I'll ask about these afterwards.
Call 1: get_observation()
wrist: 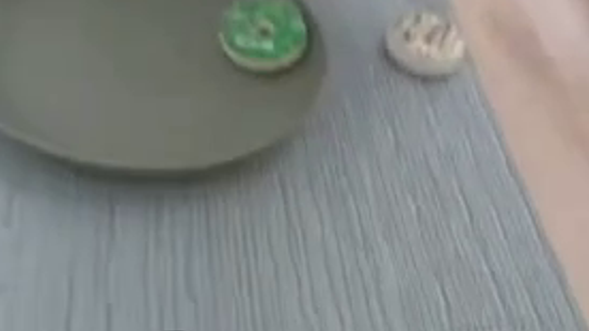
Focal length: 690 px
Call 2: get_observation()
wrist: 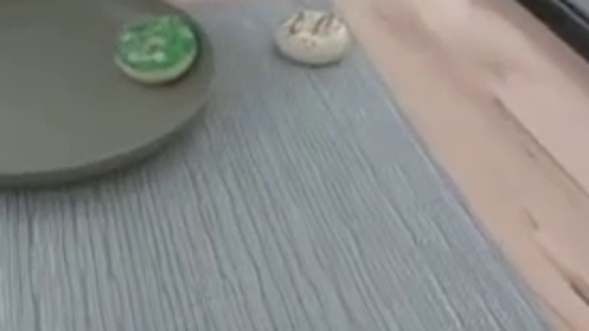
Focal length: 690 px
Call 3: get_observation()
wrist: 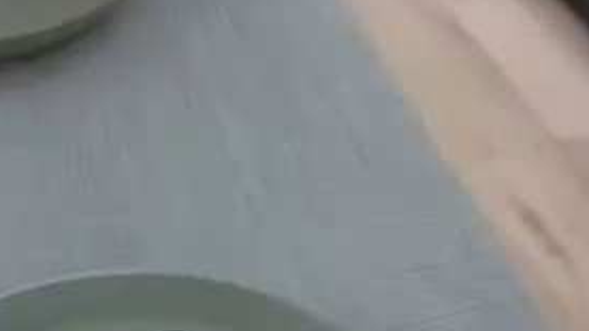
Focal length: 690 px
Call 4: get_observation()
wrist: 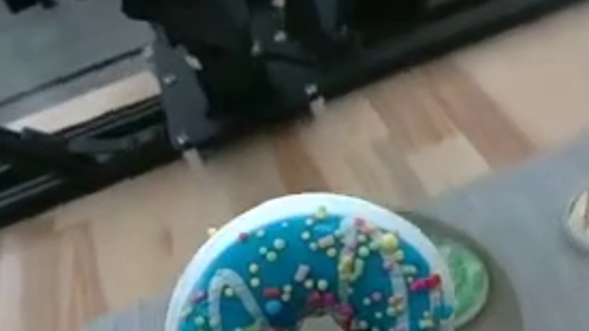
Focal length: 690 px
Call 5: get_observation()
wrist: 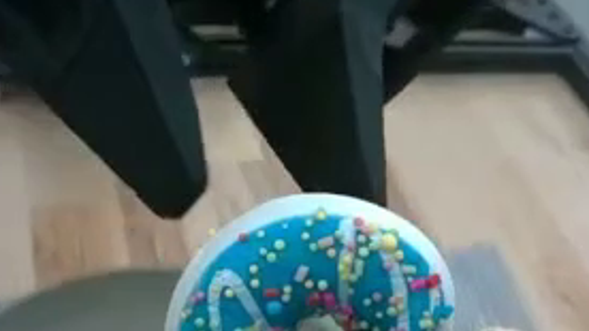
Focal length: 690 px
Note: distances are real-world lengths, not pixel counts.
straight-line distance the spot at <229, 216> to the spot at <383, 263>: 28 centimeters
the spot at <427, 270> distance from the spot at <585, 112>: 48 centimeters
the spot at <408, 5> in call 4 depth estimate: 34 centimeters
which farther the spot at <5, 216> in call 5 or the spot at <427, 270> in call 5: the spot at <5, 216> in call 5
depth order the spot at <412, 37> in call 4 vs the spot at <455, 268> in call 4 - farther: the spot at <412, 37> in call 4
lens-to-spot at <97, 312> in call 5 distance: 30 centimeters
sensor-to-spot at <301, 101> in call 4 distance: 56 centimeters
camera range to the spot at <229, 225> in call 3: 28 centimeters
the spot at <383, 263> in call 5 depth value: 10 centimeters
